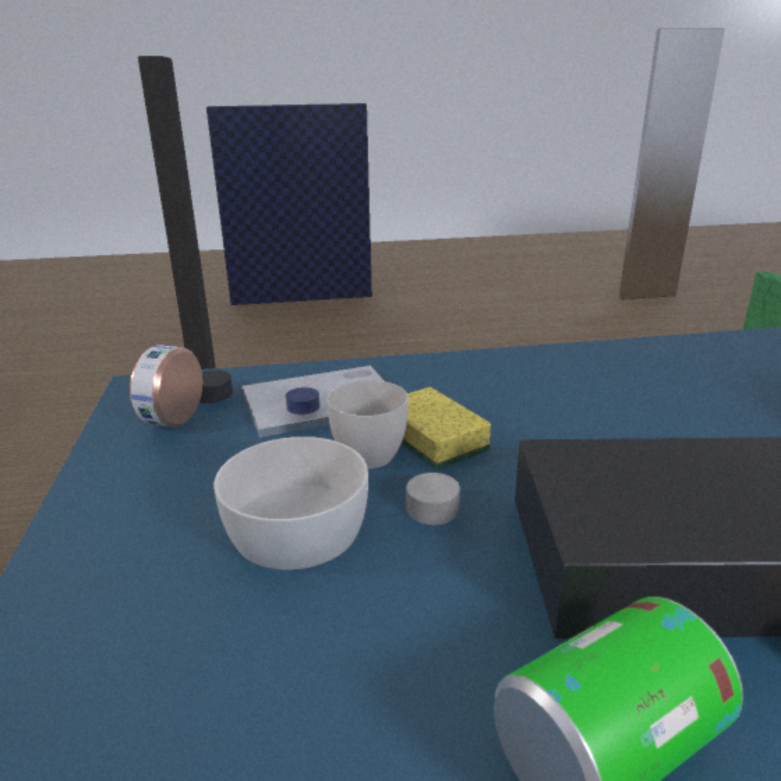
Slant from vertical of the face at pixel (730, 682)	31 degrees
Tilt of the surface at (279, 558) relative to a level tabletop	75 degrees
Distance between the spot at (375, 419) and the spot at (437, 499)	3.7in
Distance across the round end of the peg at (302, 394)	1.5in
